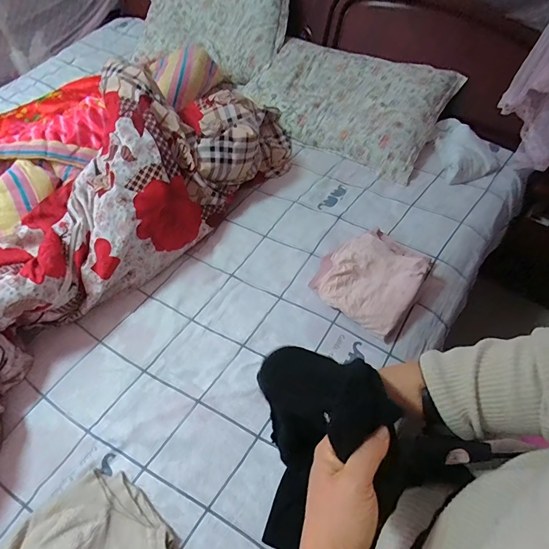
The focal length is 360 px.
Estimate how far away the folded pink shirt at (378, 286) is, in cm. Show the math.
Edge pixels: (326, 255), (413, 305)
Physical size ~ 25.1 cm
Size in the image = sqrt((413 - 326)**2 + (305 - 255)**2) = 100 px
Depth = focal length * physical size / size in the image = 360 * 25.1 / 100 = 90.4 cm
